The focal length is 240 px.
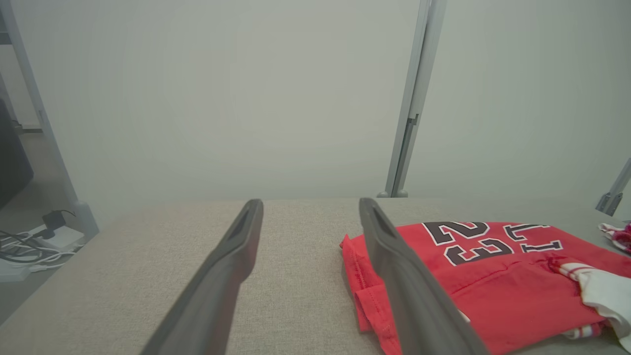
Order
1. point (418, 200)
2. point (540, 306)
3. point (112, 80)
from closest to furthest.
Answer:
point (540, 306) → point (418, 200) → point (112, 80)

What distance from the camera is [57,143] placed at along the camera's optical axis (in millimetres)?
626

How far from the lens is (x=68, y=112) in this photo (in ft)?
1.968

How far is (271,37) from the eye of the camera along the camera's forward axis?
603 millimetres

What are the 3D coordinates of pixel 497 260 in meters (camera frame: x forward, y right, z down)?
(0.275, 0.212, 0.085)

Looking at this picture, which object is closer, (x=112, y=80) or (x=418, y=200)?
(x=418, y=200)

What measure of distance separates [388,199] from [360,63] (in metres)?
0.389

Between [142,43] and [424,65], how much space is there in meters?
0.738

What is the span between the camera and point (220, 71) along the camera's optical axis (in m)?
0.619

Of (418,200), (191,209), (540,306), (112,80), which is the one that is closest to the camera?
(540,306)

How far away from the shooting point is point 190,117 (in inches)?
25.78

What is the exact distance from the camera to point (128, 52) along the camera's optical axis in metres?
0.568

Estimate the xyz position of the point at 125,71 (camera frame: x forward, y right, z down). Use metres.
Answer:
(0.584, -0.470, -0.290)

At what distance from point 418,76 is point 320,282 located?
2.182 feet

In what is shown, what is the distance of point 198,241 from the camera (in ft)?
1.183

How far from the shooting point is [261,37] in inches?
23.61

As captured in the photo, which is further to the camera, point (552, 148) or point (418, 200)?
point (552, 148)

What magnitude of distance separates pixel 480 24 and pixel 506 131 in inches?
13.96

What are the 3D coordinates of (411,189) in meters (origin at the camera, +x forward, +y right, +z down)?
(0.864, 0.345, 0.005)

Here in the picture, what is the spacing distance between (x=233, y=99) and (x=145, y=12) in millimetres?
266

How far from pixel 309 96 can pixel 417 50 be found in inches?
12.82

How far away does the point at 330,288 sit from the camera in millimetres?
286

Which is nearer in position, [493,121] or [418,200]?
[418,200]
